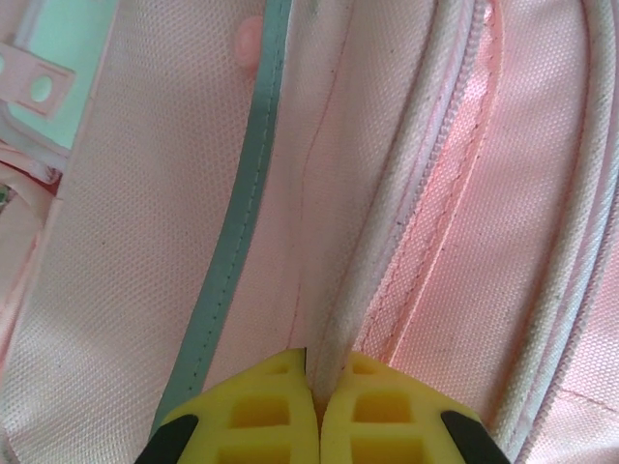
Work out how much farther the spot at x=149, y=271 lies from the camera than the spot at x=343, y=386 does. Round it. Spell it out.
Five centimetres

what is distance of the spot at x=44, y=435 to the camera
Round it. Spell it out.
Twelve centimetres

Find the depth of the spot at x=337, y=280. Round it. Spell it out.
Eight centimetres

